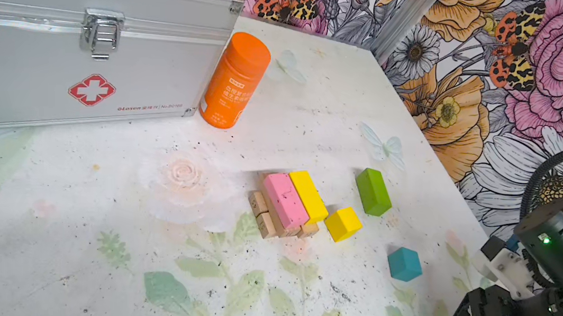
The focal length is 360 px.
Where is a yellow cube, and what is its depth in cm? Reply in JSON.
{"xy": [304, 185], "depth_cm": 43.1}
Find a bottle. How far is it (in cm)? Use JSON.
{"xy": [244, 60], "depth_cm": 39.9}
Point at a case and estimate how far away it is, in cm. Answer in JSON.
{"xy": [61, 3], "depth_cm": 26.4}
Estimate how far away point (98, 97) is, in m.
0.353
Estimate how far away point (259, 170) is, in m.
0.467
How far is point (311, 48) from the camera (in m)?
0.734
